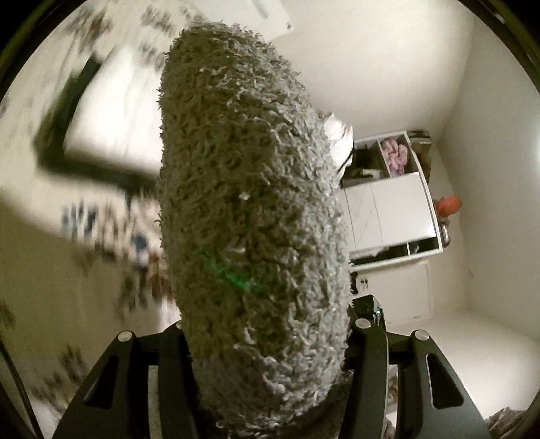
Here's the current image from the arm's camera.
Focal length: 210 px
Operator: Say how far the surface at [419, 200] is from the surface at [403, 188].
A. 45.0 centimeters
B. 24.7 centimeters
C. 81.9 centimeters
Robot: B.
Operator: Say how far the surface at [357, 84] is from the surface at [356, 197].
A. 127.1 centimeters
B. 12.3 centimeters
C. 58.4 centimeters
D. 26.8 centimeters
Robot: A.
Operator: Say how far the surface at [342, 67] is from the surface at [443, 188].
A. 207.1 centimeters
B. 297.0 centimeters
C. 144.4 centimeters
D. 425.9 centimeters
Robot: A.
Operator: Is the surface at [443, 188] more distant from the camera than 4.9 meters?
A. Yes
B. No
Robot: B.
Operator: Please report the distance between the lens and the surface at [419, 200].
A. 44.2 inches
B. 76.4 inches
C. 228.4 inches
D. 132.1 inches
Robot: B.
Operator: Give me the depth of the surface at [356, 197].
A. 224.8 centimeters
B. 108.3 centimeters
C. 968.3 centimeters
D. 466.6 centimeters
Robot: A.
